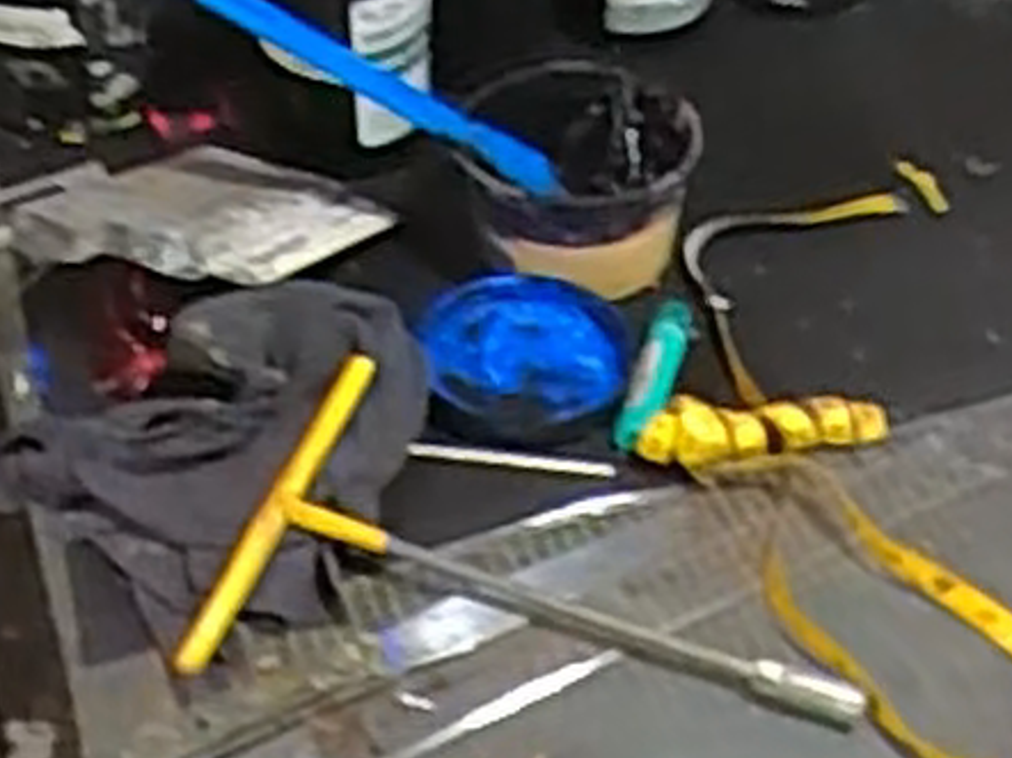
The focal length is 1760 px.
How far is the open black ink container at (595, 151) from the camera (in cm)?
99.2
